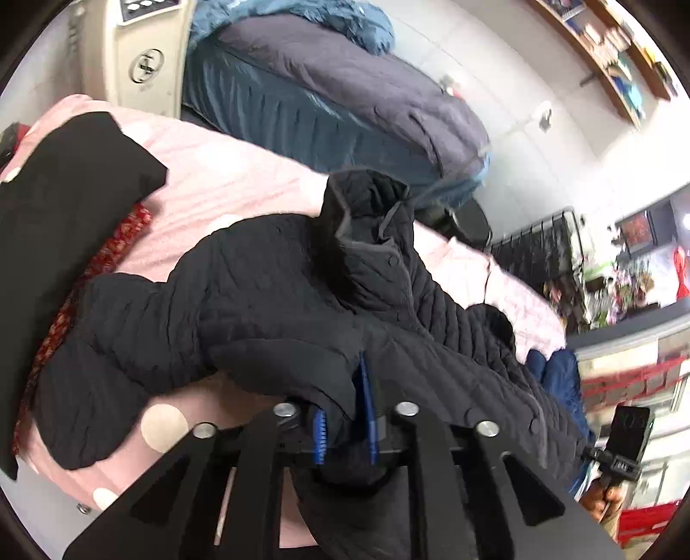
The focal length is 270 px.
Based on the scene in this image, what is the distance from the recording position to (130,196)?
0.221m

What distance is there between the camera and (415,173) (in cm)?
84.9

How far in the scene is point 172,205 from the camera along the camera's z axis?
34.3cm

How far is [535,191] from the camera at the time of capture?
1.129m

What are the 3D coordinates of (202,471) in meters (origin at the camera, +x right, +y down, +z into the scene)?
(-0.036, 0.047, 0.048)

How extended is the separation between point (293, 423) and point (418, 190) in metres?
0.948

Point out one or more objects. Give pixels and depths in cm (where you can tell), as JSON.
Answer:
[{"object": "folded black garment", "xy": [56, 207]}, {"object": "pink bedcover", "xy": [224, 181], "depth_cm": 40.0}, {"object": "black quilted jacket", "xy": [276, 302]}]

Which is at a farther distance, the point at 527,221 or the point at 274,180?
the point at 527,221

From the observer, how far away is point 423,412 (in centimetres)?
7.4

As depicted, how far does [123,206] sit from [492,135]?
1.516 meters

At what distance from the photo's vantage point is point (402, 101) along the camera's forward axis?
74.6 cm

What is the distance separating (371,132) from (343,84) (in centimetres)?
21.4

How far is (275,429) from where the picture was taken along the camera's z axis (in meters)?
0.068

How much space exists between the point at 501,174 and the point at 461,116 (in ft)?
1.767

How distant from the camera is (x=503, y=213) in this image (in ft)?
4.412

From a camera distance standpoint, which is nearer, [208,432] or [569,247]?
[208,432]

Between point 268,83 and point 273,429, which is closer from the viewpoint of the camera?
point 273,429

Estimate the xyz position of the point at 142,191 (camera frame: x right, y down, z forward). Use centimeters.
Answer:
(-24.8, -11.5, 23.9)
